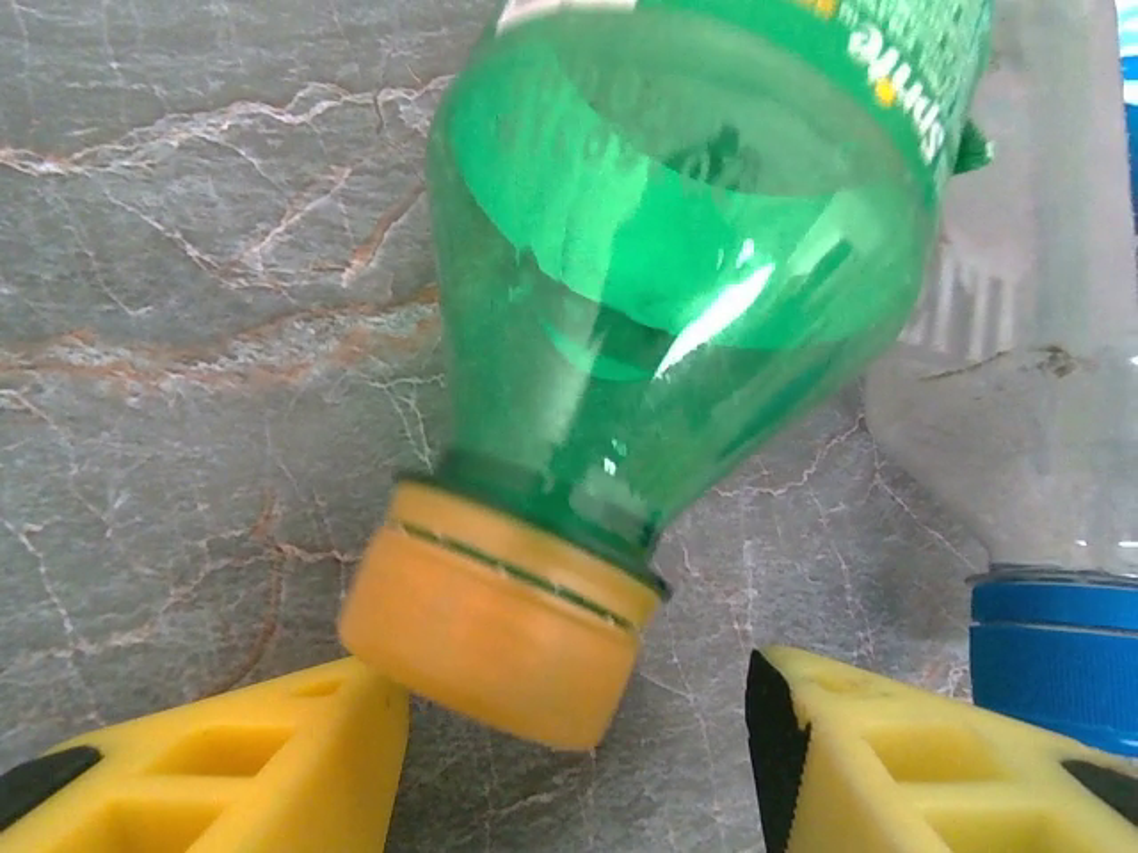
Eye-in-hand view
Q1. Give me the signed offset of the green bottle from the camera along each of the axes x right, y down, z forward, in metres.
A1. (0.011, -0.022, 0.063)

